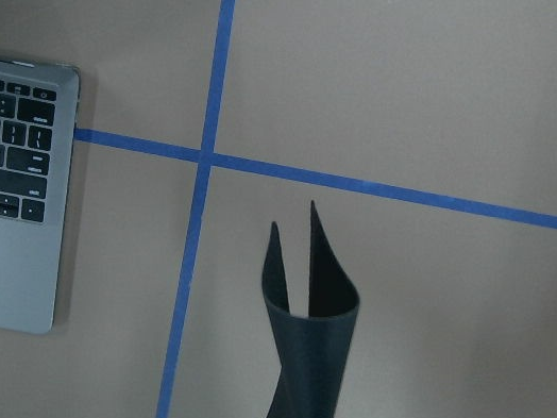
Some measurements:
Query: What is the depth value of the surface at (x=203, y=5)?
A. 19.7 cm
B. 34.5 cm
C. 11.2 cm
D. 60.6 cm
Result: B. 34.5 cm
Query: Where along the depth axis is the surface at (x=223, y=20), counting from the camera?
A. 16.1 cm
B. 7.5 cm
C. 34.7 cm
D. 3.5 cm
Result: C. 34.7 cm
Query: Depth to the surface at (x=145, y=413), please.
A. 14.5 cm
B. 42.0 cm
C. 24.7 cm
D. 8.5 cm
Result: B. 42.0 cm
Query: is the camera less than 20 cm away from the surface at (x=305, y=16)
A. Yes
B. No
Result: B. No
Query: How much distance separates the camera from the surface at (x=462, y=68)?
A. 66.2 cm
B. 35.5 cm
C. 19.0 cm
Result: B. 35.5 cm
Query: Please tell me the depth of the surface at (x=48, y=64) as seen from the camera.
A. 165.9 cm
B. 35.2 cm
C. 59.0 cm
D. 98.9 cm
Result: B. 35.2 cm
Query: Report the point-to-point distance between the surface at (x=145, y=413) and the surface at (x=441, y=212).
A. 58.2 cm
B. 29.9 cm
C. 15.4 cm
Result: B. 29.9 cm
